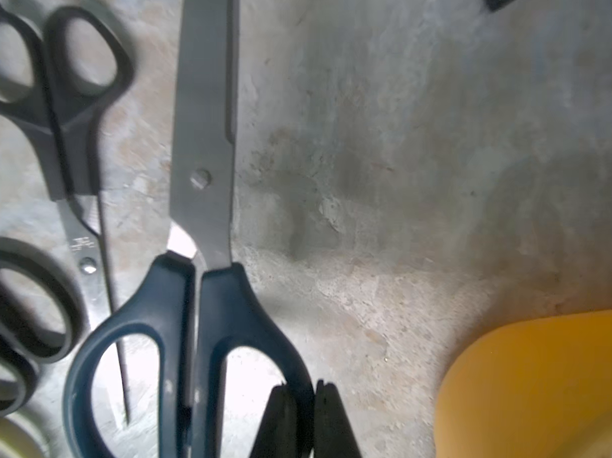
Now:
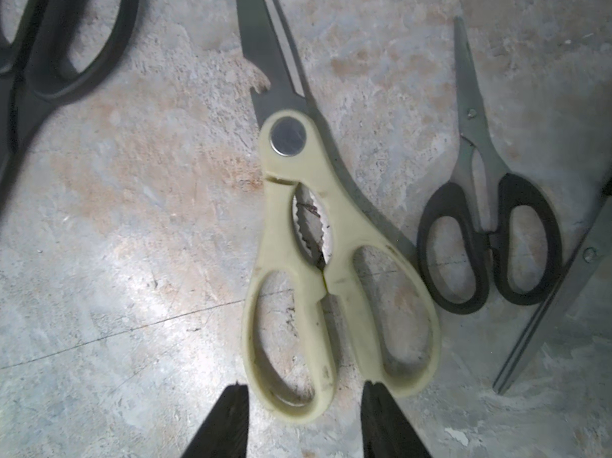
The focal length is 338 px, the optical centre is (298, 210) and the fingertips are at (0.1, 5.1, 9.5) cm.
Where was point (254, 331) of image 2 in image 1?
out of view
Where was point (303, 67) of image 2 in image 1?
out of view
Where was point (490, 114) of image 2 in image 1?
out of view
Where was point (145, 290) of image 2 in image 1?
out of view
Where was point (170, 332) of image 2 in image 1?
out of view
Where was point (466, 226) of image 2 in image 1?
out of view
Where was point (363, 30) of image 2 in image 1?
out of view
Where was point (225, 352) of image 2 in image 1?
out of view
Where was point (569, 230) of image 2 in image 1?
[64, 253]
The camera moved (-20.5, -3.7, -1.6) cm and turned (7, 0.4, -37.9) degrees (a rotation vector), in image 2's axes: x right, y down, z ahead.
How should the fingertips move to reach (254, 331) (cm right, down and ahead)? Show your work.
In image 1: out of view, so can't triangulate
Estimated depth ≈ 15.2 cm
Right of the camera ≈ -2.0 cm
Down from the camera ≈ 5.1 cm
From the fingertips = (right, down, depth) - fingertips = (-2.0, 5.1, 15.2) - (0.1, 5.1, 9.5) = (-2.1, 0.0, 5.7) cm
If I closed now, would that point be between the fingertips? no
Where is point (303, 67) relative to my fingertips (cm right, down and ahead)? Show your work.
In image 1: out of view, so can't triangulate
Estimated depth ≈ 14.7 cm
Right of the camera ≈ 0.2 cm
Down from the camera ≈ -5.8 cm
From the fingertips = (right, down, depth) - fingertips = (0.2, -5.8, 14.7) - (0.1, 5.1, 9.5) = (0.1, -10.9, 5.2) cm
If I closed now, would that point be between the fingertips? no
